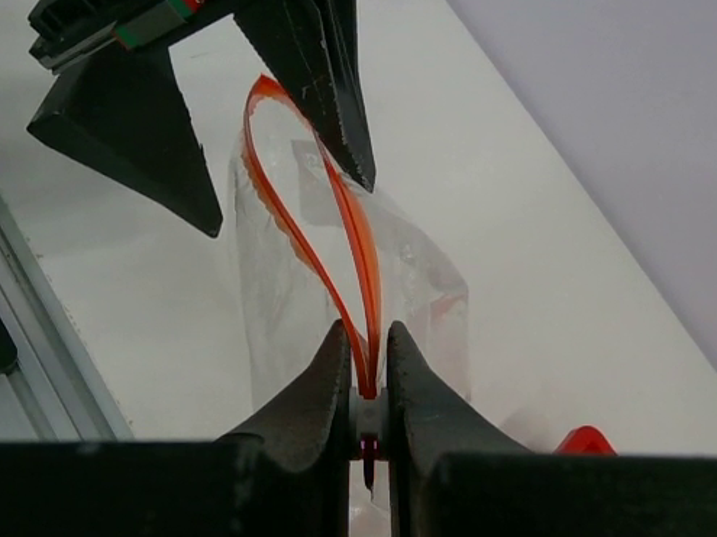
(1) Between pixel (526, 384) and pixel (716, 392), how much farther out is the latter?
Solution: around 16.6 centimetres
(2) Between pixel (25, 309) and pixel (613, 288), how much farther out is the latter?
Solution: around 34.5 centimetres
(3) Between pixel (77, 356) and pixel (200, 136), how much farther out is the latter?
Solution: around 13.9 centimetres
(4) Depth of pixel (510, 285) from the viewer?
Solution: around 61.2 centimetres
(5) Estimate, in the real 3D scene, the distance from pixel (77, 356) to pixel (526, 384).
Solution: around 39.9 centimetres
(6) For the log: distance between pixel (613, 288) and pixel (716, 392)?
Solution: around 20.0 centimetres
